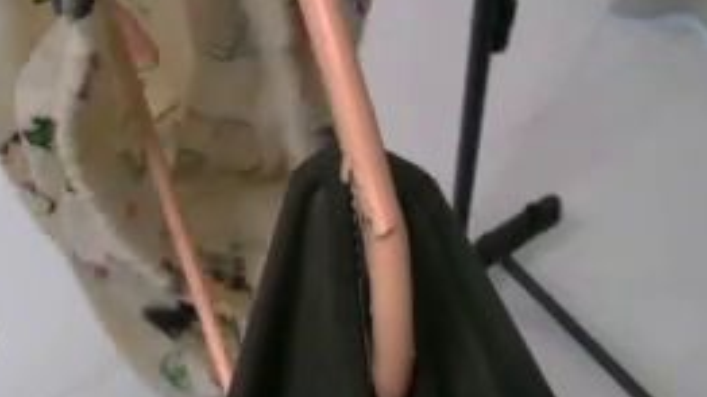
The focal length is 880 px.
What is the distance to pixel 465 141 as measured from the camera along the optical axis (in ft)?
3.38

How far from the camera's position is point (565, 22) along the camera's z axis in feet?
5.25

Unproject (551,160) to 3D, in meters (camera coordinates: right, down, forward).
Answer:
(0.312, -0.060, 1.425)

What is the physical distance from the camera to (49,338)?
4.084 feet

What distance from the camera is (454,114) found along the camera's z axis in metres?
1.48

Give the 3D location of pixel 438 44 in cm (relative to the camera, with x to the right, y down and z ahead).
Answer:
(14.6, -27.4, 157.3)

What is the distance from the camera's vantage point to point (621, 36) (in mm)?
1576

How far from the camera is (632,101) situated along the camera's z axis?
1490 millimetres

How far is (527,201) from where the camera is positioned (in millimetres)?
1378

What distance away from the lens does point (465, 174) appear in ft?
3.56

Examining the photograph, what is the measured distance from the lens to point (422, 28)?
1.60 m

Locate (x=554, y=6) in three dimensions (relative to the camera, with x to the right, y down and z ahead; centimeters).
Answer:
(36.2, -35.0, 162.7)
